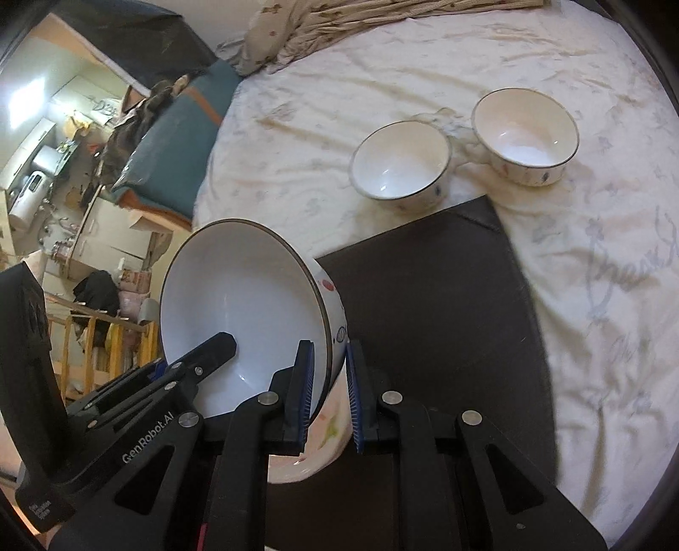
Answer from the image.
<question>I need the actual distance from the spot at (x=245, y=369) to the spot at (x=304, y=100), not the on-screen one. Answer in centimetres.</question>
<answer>57.1</answer>
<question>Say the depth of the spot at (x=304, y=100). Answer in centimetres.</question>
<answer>48.5</answer>
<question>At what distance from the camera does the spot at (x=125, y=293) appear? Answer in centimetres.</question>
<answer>175.6</answer>
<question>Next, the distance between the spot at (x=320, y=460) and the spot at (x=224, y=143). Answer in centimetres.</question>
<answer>74.5</answer>
